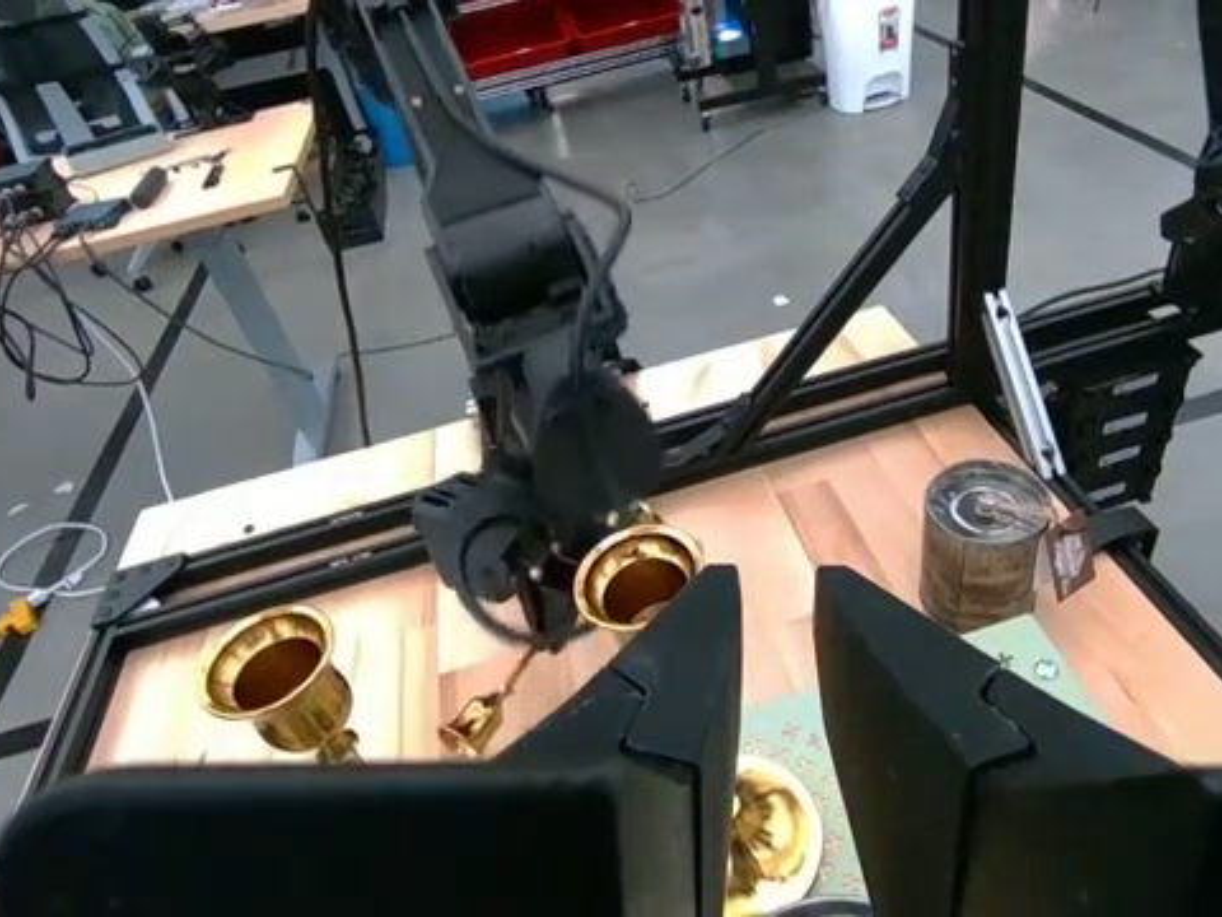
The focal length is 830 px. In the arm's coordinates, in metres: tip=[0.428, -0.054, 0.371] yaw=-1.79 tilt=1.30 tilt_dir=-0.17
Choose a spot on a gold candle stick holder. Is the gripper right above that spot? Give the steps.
Gold candle stick holder: pixel (637, 574)
Spot straight below the gripper: below the image
Error right in the image ≈ -0.039 m
Error up in the image ≈ 0.080 m
Image right, in the arm's axes = (cos(yaw), sin(yaw)) = (cos(-1.79), sin(-1.79)) = (-0.217, -0.976)
Image up, in the arm's axes = (-sin(yaw), cos(yaw)) = (0.976, -0.217)
Move = error right * image right + error up * image up = -0.039 * (-0.217, -0.976) + 0.080 * (0.976, -0.217) = (0.087, 0.021) m
Goal = tip + move = (0.428, -0.054) + (0.087, 0.021) = (0.515, -0.033) m
Distance to move = sqrt(0.087^2 + 0.021^2) = 0.089 m
Lined up (within 0.02 m)? 0.089 >= 0.02, so no
